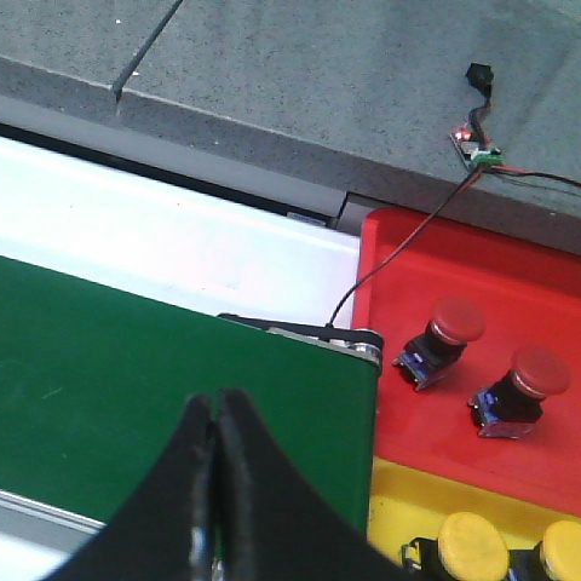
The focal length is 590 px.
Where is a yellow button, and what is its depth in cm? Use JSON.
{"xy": [472, 547], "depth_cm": 31.8}
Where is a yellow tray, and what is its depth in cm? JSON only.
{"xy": [413, 499], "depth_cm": 40.5}
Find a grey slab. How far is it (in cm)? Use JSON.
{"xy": [340, 96], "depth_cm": 55.7}
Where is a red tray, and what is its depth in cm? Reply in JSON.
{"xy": [536, 293], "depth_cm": 55.3}
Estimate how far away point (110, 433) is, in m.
0.339
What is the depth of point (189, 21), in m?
0.609
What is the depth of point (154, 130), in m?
0.538
